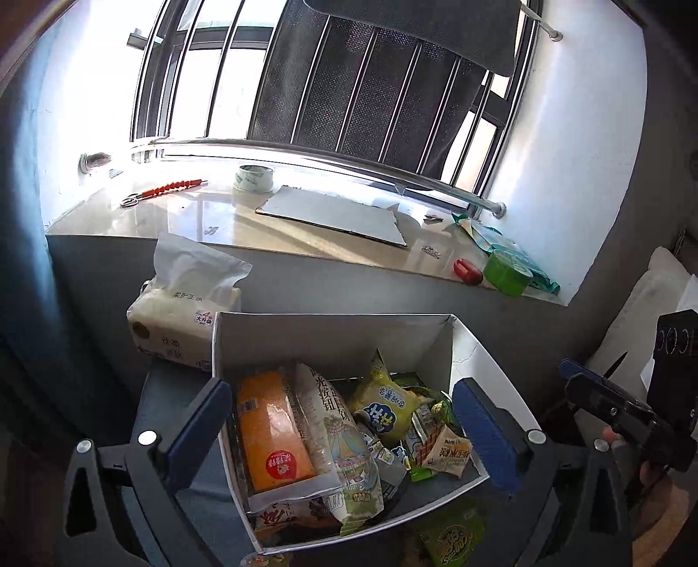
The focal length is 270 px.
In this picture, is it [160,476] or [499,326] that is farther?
[499,326]

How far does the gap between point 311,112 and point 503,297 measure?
0.66 metres

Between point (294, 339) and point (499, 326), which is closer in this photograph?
point (294, 339)

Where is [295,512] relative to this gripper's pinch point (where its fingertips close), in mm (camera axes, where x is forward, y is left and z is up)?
(39, 40, -140)

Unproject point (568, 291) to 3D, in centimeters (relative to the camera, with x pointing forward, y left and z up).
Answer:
(54.7, -61.6, 2.8)

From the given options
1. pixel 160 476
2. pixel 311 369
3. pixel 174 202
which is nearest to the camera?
pixel 160 476

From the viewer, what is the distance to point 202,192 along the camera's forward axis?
47.1cm

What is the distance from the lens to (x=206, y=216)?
39.0cm

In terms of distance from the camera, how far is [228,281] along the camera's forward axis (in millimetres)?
308

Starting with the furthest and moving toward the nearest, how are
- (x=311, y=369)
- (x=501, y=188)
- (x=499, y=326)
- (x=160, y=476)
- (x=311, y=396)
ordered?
(x=501, y=188) → (x=499, y=326) → (x=311, y=369) → (x=311, y=396) → (x=160, y=476)

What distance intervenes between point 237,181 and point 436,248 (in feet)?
1.49

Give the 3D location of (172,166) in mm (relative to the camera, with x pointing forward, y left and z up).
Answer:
(582, 493, 386)

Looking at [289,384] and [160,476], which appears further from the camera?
[289,384]

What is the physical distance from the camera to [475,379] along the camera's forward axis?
0.30 metres

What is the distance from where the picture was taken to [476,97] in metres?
0.58

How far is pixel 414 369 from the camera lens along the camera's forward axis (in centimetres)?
38.7

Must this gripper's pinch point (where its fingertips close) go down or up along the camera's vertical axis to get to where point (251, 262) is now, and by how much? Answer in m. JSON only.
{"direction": "up", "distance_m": 0.088}

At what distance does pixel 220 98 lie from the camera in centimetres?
51.3

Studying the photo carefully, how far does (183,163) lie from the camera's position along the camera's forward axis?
626 millimetres

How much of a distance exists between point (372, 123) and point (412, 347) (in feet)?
2.05

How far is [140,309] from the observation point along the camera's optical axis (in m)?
0.26

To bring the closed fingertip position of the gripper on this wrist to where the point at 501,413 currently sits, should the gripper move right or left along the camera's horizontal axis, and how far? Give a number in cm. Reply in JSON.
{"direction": "right", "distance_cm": 5.6}

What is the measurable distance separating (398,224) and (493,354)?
0.40m

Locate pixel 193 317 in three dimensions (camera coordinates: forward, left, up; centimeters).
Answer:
(26.9, 16.9, -1.8)

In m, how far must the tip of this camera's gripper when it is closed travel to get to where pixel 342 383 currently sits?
0.23

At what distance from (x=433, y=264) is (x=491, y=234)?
0.40m

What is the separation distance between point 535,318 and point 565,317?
16.0 cm
